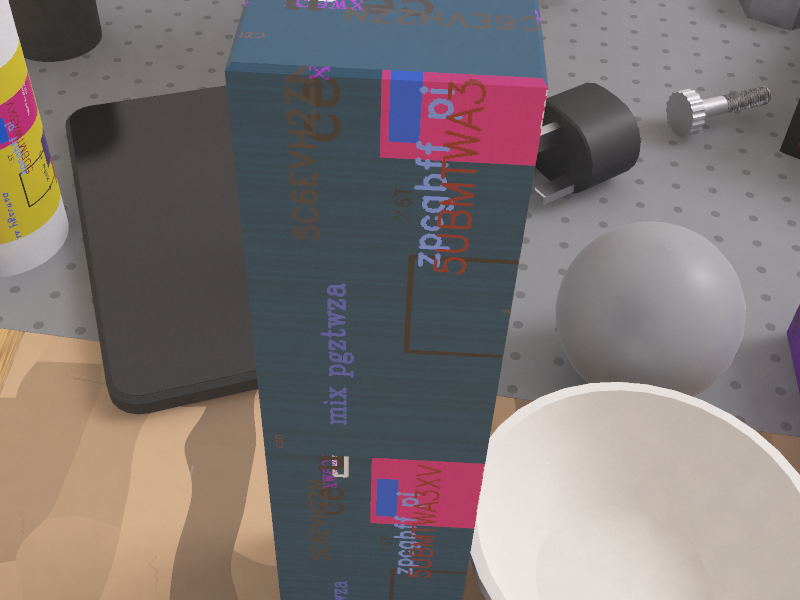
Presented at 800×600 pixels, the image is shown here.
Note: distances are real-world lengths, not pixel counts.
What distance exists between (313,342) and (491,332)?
28mm

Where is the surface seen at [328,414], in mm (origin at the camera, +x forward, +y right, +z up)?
(168, -12, -19)

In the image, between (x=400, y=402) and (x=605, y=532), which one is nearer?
(x=400, y=402)

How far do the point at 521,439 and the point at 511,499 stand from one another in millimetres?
17

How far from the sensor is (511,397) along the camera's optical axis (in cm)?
31.8

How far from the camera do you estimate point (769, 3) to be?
0.480m

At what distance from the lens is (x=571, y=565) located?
273 millimetres

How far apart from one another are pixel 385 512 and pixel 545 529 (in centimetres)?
10.3

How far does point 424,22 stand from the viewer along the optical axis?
0.128 meters

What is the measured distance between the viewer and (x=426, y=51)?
0.123 meters

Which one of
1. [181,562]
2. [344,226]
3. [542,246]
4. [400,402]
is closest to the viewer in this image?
[344,226]

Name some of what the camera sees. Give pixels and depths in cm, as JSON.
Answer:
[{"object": "plug", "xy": [584, 141], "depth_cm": 36.7}, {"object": "bolt", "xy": [695, 109], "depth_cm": 40.5}]

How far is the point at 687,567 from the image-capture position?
0.898 feet

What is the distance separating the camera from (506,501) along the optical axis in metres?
0.273

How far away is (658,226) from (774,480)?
8.0cm

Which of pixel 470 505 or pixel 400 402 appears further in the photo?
pixel 470 505

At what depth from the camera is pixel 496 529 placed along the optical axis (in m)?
0.266

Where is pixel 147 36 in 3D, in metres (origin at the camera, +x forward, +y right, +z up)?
(0.459, -0.117, 0.122)
